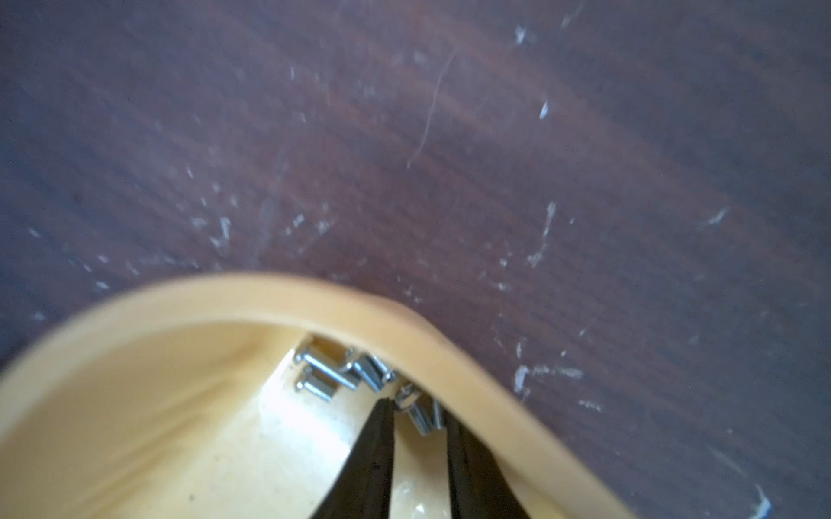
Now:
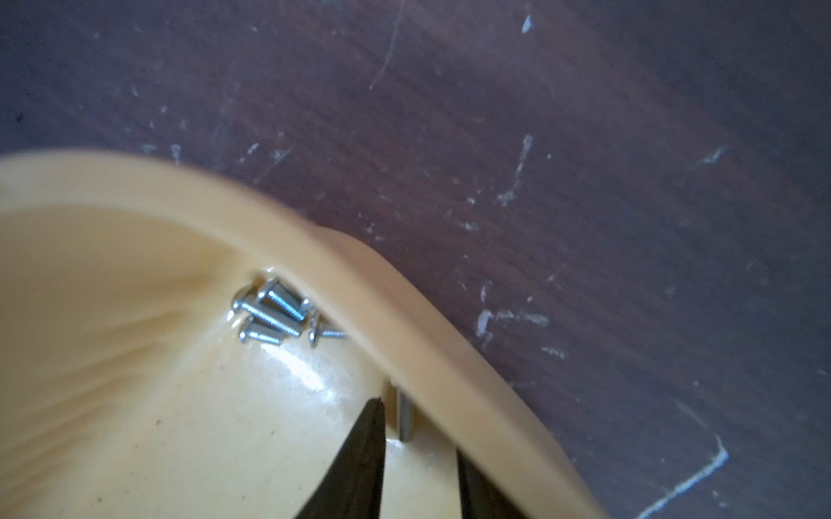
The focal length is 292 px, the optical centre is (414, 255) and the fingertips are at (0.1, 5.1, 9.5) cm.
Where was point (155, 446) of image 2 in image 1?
out of view
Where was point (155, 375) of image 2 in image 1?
[194, 446]
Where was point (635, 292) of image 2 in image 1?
[662, 343]
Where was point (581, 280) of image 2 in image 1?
[610, 334]
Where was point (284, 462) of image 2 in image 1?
out of view
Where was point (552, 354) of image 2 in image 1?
[589, 407]
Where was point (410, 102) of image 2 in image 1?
[444, 177]
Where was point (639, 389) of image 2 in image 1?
[676, 439]
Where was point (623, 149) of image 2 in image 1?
[637, 212]
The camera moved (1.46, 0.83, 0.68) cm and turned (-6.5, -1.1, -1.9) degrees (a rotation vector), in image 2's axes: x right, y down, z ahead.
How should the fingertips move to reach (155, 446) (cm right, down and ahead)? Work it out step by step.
In image 1: out of view, so can't triangulate
Estimated depth ≈ 10.9 cm
Right of the camera ≈ -9.7 cm
Down from the camera ≈ 6.7 cm
Offset = (right, down, depth) − fingertips = (-9.7, 6.7, 10.9) − (0.1, 5.1, 9.5) = (-9.8, 1.6, 1.4) cm
Between the fingers? no
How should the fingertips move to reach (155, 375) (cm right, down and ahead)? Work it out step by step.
In image 1: (194, 446)
Lens distortion: small
Without the rotation = (194, 446) rotated by (6.5, 1.1, 1.9) degrees = (211, 393)
Disparity in x = 211 − 155 = 56 px
Pixels from centre = 211 − 414 = -203 px
Depth = (focal length × move right − pixels from centre × move ahead) / disparity = (292 × 1.46 − (-203) × 0.68) / 56 = (426.32 − (-138.04)) / 56 = 564.36 / 56 = 10.1 cm
Right of the camera ≈ -9.0 cm
Down from the camera ≈ 3.9 cm
Offset = (right, down, depth) − fingertips = (-9.0, 3.9, 10.1) − (0.1, 5.1, 9.5) = (-9.1, -1.2, 0.6) cm
Between the fingers? no
